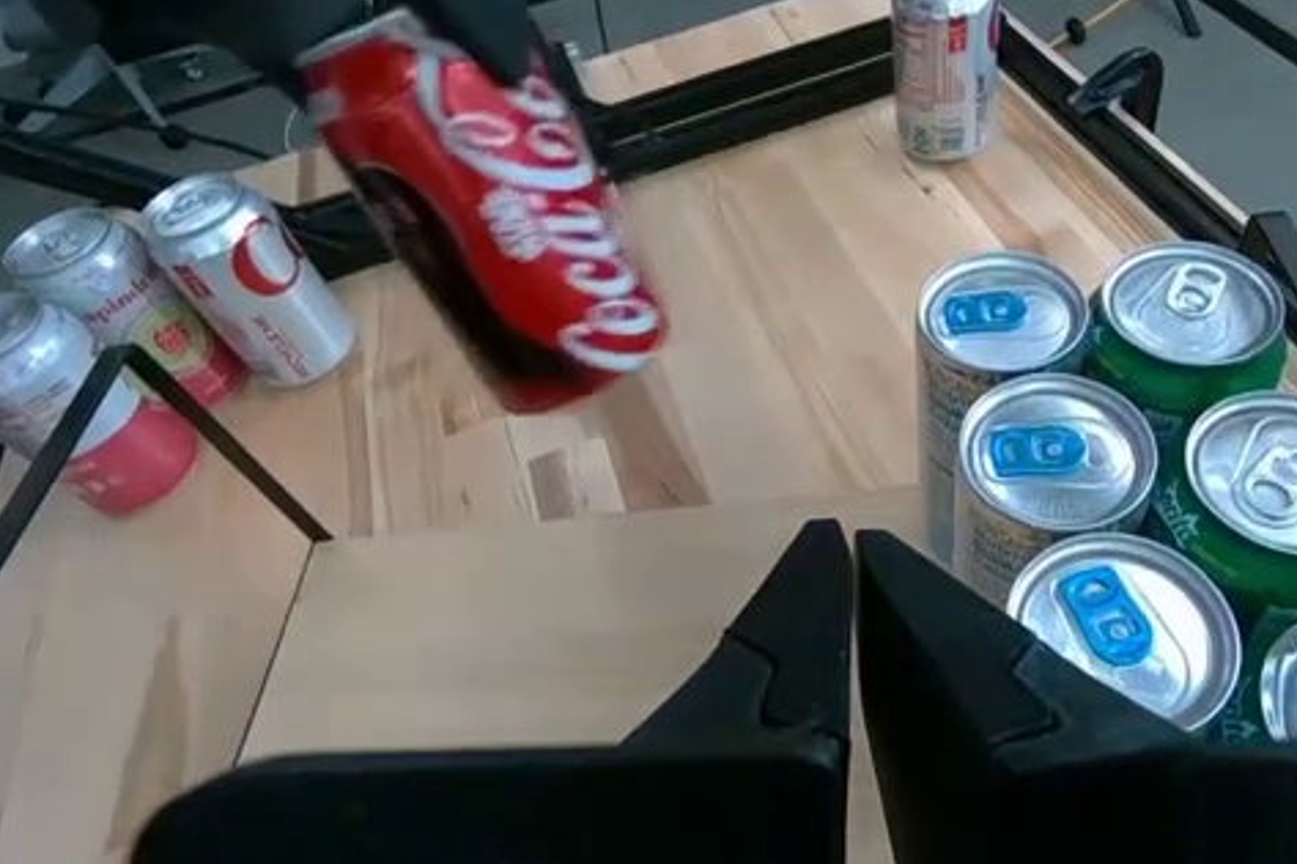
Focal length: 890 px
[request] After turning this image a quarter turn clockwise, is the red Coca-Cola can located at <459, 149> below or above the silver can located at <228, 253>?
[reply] below
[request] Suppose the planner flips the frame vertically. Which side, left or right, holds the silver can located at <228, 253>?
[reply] left
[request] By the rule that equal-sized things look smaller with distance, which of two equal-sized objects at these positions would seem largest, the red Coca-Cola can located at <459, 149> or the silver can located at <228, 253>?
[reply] the red Coca-Cola can
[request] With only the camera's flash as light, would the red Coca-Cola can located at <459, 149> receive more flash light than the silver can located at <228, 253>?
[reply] yes
